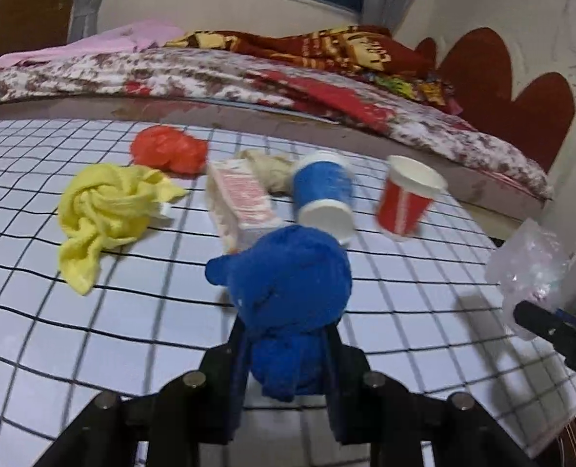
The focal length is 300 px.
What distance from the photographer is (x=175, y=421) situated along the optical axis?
54 millimetres

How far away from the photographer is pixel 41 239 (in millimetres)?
195

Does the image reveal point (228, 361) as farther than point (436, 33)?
No

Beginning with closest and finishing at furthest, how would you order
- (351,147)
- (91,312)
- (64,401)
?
(64,401)
(91,312)
(351,147)

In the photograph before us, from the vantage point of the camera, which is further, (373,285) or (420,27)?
(420,27)

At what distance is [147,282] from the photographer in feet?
0.652

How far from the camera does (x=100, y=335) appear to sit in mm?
153

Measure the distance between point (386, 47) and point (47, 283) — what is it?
1.573m

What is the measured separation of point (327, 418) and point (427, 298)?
0.523 ft

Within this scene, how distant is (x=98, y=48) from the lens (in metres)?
0.618

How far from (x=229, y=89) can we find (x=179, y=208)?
0.333 metres

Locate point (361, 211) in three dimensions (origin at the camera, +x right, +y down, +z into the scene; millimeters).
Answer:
(90, -27, 360)

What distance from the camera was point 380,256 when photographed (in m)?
0.294

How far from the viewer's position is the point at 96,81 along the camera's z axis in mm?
429

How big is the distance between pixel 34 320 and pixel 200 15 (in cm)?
197.2

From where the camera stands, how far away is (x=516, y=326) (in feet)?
0.537

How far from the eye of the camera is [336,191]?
26.4 centimetres

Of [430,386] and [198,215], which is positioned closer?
[430,386]

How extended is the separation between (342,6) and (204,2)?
0.908 m

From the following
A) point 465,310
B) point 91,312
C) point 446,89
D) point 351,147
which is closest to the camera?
point 91,312

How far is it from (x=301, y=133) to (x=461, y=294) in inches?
16.38

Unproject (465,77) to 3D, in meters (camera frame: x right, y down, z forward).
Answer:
(0.932, -0.831, 1.217)

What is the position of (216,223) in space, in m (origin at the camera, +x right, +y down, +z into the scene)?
(-0.067, -0.010, 0.273)
